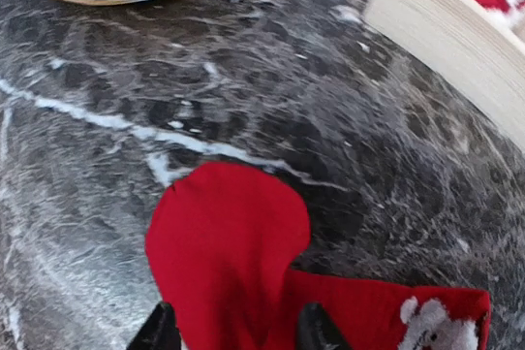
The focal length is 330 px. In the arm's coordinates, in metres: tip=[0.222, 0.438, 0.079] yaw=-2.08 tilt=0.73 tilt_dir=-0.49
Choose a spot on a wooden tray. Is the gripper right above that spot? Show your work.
Wooden tray: pixel (500, 67)
Where the gripper would land: (243, 289)
Offset right in the image ≈ 0.121 m
Offset up in the image ≈ 0.096 m
Image right, in the arm's axes = (cos(yaw), sin(yaw)) = (cos(-2.08), sin(-2.08)) = (-0.487, -0.873)
Image up, in the arm's axes = (-sin(yaw), cos(yaw)) = (0.873, -0.487)
Move = offset right · image right + offset up · image up = 0.121 · (-0.487, -0.873) + 0.096 · (0.873, -0.487) = (0.025, -0.152) m
Target = tip + move = (0.222, 0.438) + (0.025, -0.152) = (0.247, 0.286) m
Distance to move = √(0.025² + (-0.152)²) = 0.154 m
Lined up (within 0.02 m)? 0.154 ≥ 0.02, so no
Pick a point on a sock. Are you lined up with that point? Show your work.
Sock: pixel (229, 231)
Where the gripper would land: (243, 289)
Offset right in the image ≈ -0.006 m
Offset up in the image ≈ 0.025 m
Image right, in the arm's axes = (cos(yaw), sin(yaw)) = (cos(-2.08), sin(-2.08)) = (-0.487, -0.873)
Image up, in the arm's axes = (-sin(yaw), cos(yaw)) = (0.873, -0.487)
Move = offset right · image right + offset up · image up = -0.006 · (-0.487, -0.873) + 0.025 · (0.873, -0.487) = (0.025, -0.007) m
Target = tip + move = (0.222, 0.438) + (0.025, -0.007) = (0.247, 0.431) m
Distance to move = √(0.025² + (-0.007)²) = 0.026 m
Lined up (within 0.02 m)? 0.026 ≥ 0.02, so no
